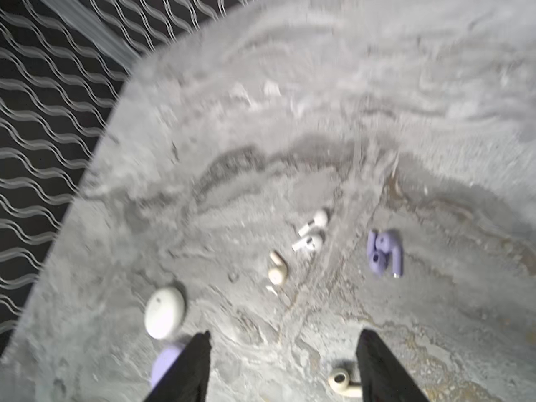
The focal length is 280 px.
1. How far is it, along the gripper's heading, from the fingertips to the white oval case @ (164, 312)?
around 14.9 cm
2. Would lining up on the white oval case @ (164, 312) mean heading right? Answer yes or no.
no
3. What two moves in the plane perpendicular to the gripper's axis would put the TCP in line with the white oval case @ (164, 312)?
left by 12.4 cm / down by 15.7 cm
